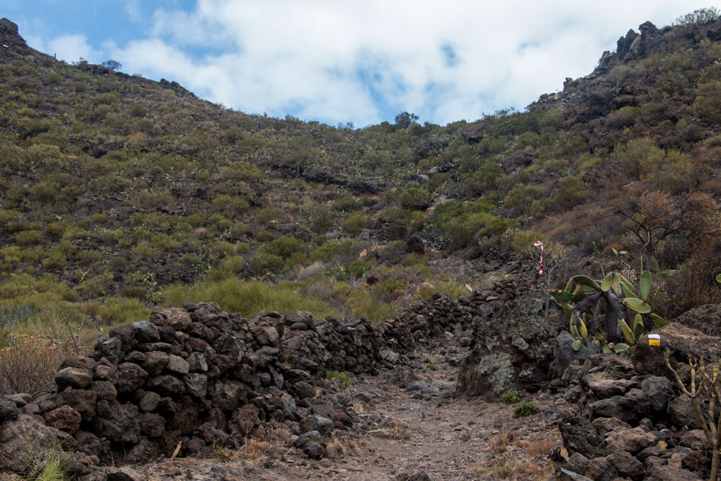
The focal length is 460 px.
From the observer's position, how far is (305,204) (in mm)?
29790

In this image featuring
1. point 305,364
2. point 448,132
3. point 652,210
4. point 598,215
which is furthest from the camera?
point 448,132

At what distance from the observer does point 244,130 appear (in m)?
41.6

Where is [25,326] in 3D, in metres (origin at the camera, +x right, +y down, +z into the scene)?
(-5.68, 1.46, 7.80)

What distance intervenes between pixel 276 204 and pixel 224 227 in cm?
547

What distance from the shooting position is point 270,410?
5122mm

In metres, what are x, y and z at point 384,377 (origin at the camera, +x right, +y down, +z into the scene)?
(0.44, 2.48, 8.38)

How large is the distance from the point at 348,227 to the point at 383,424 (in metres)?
20.3

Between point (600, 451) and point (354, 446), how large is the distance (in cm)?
257

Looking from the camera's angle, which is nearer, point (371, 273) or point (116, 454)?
point (116, 454)

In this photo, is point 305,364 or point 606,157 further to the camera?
point 606,157

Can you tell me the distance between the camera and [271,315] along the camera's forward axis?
7.28 metres

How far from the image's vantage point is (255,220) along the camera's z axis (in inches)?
1027

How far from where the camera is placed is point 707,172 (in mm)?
15646

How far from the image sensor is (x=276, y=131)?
44.6m

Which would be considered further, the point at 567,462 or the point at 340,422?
the point at 340,422

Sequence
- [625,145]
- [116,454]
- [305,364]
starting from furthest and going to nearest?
1. [625,145]
2. [305,364]
3. [116,454]

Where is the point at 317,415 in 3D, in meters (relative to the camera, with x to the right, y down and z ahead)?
(-0.51, 2.07, 5.45)

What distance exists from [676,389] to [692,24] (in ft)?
161

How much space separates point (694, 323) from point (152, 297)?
15440mm

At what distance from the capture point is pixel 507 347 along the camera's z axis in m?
6.69

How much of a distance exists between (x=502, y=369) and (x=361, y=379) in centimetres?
257

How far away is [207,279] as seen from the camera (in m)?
17.1
